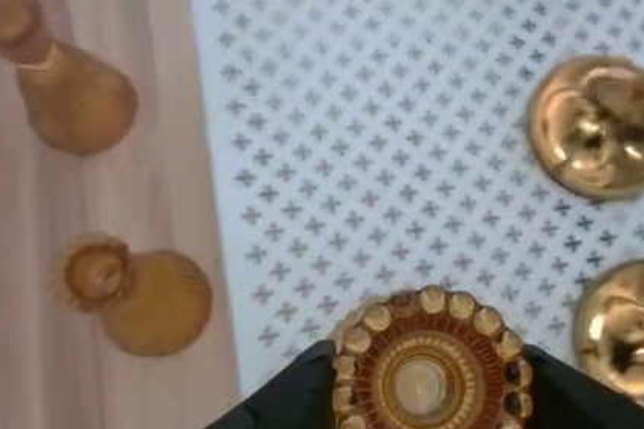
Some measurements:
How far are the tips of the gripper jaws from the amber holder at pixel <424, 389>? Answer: 1.5 centimeters.
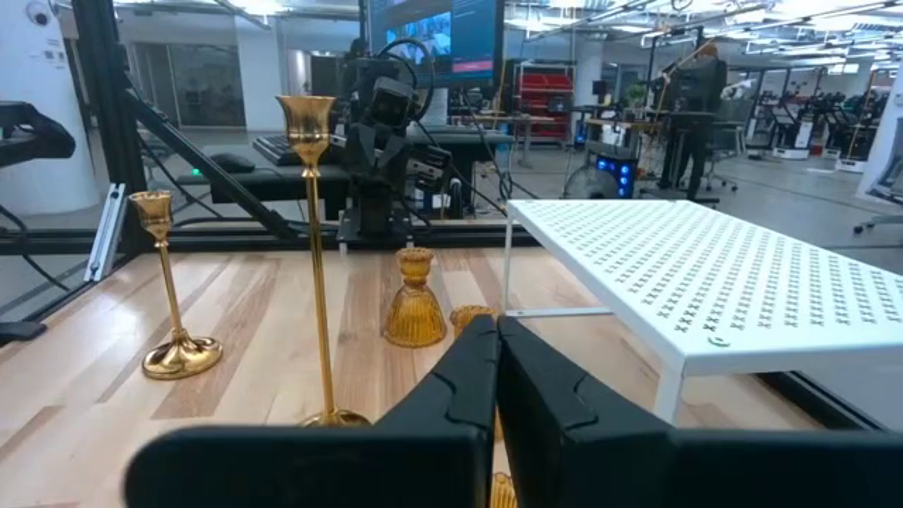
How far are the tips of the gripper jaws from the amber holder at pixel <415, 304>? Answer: 37.1 centimeters.
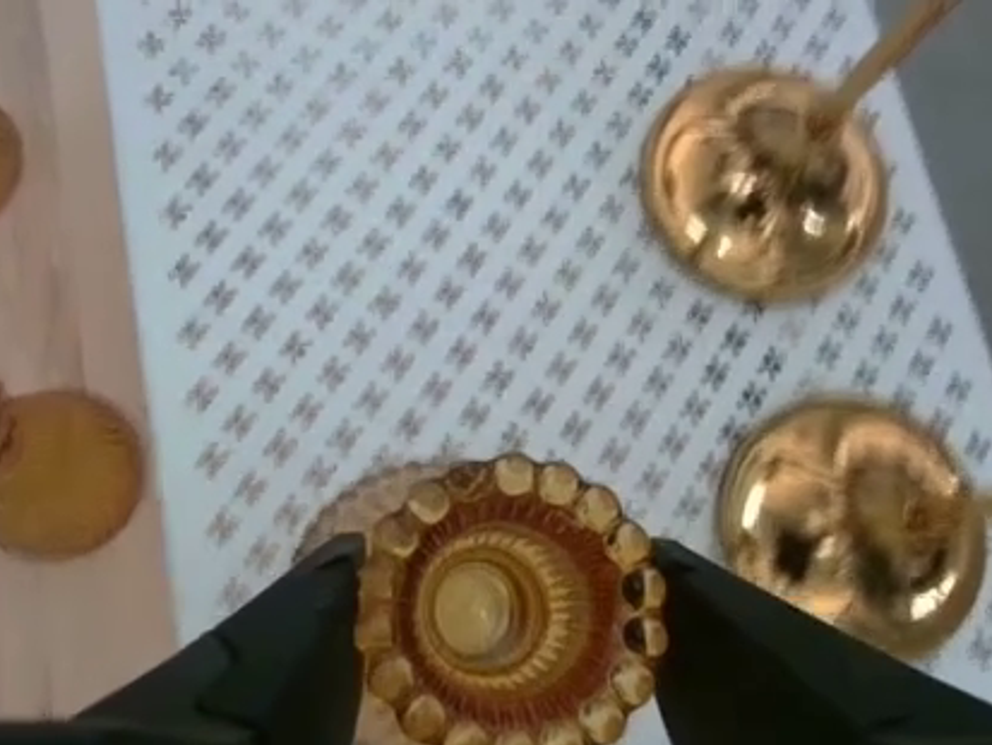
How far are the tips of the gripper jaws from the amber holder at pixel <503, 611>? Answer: 1.1 centimeters.
